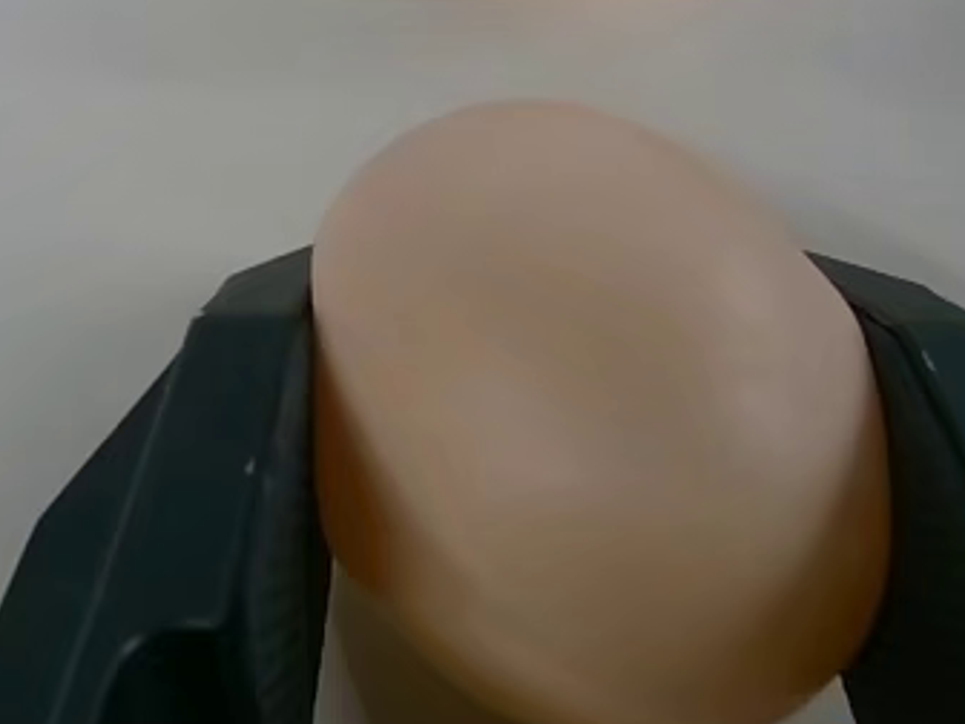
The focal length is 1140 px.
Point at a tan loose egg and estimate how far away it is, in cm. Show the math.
Position in the image: (604, 412)
Edge pixels: (320, 443), (883, 420)
Size in pixels = √((883 − 320)² + (443 − 420)²) = 563 px
True size ≈ 3.8 cm
Depth = focal length × true size ÷ size in pixels = 1140 × 3.8 ÷ 563 = 7.7 cm
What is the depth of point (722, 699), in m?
0.07
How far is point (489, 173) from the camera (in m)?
0.08
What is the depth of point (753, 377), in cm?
7.2
